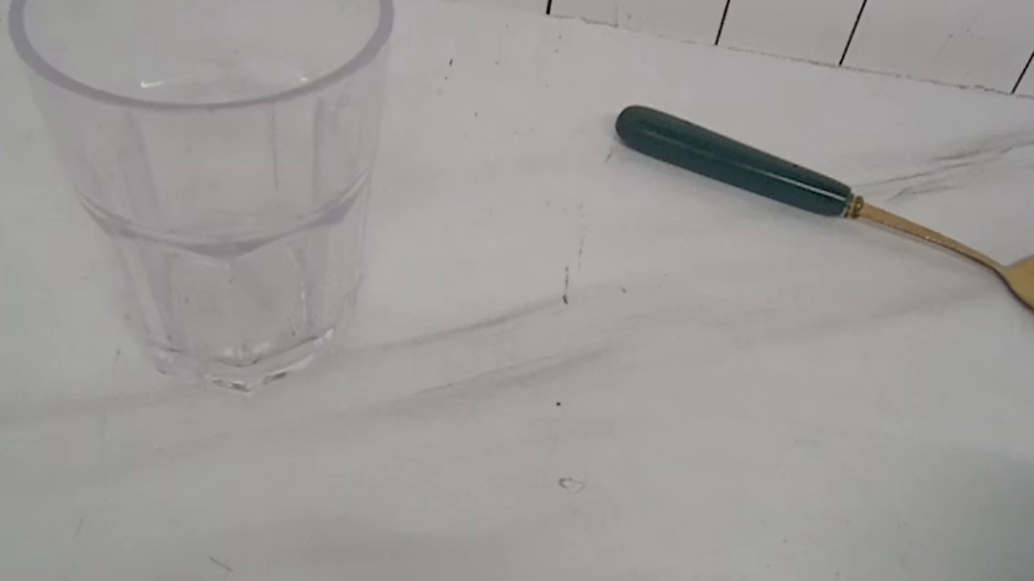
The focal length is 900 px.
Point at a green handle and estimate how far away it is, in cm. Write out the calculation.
Position in the image: (663, 137)
Opposite edges: (617, 120), (855, 208)
Size in the image = sqrt((855 - 617)^2 + (208 - 120)^2) = 254 px
Actual size: about 8.6 cm
Distance = focal length * actual size / size in the image = 900 * 8.6 / 254 = 30.5 cm
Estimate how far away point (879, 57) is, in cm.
40.8
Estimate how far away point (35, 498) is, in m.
0.22
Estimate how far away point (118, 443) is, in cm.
23.0
